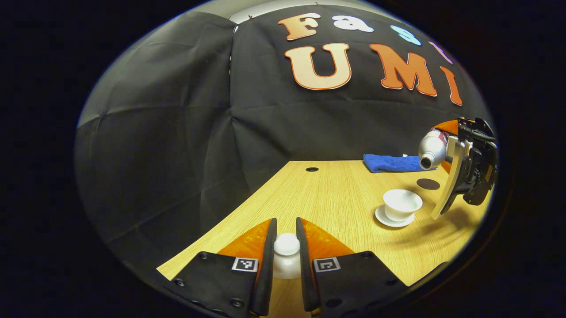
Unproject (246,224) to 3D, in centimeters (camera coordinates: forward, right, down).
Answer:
(26.7, -8.0, 15.1)

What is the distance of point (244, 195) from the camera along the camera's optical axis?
75.2 centimetres

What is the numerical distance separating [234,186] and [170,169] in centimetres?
35.8

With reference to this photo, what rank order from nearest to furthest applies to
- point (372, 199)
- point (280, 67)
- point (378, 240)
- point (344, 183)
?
point (378, 240)
point (372, 199)
point (344, 183)
point (280, 67)

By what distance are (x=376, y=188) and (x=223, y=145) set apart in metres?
0.636

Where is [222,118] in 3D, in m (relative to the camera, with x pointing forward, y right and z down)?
(0.583, -0.284, -0.229)

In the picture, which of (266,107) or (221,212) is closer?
(221,212)

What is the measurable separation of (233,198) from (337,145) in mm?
594

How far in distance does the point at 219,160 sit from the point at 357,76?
769mm

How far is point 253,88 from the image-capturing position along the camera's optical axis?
1.995ft

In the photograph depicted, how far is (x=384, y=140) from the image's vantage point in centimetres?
55.8

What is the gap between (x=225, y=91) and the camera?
22.46 inches

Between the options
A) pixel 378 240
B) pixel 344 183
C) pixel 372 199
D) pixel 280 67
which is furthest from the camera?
pixel 280 67

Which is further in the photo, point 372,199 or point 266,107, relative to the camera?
point 266,107

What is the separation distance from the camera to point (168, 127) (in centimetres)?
33.0

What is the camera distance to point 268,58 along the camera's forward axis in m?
0.540

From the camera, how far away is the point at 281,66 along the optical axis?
0.551 metres

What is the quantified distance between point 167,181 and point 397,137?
0.980 m

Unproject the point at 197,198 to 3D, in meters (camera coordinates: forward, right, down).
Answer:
(0.456, -0.333, 0.159)

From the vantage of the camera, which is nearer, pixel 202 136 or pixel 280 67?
pixel 202 136

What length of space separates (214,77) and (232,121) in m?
0.275

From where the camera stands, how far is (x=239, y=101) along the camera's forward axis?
628 mm

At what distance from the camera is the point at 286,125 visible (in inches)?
26.17
